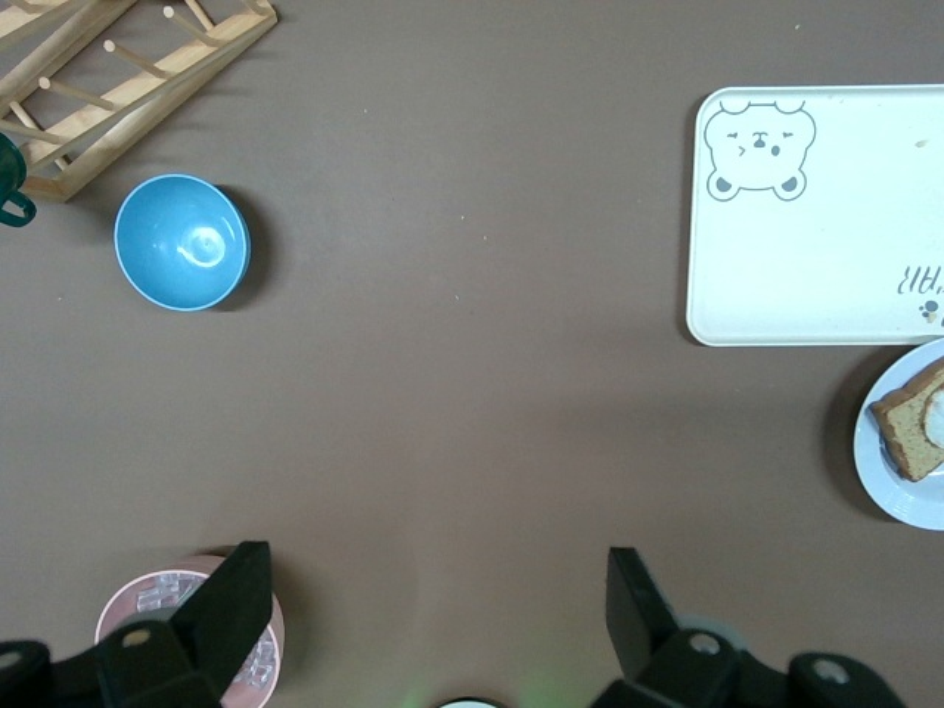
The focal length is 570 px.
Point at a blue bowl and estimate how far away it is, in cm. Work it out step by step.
Pixel: (182, 235)
Endpoints: (136, 287), (225, 198)
Span in the image = √((225 - 136)² + (287 - 198)²) = 126 px
True span ≈ 13.1 cm
Distance = focal length × true span / span in the image = 570 × 13.1 / 126 = 59.3 cm
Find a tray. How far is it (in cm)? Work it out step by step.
Pixel: (817, 180)
Endpoints: (814, 87), (814, 344)
Span in the image = 344 - 87 = 257 px
True span ≈ 26.7 cm
Distance = focal length × true span / span in the image = 570 × 26.7 / 257 = 59.2 cm
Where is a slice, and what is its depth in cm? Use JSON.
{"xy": [909, 412], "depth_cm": 60.4}
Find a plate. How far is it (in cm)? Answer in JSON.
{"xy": [916, 502], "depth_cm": 63.4}
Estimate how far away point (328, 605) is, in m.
0.690
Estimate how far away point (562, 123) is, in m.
0.595
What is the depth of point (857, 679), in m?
0.093
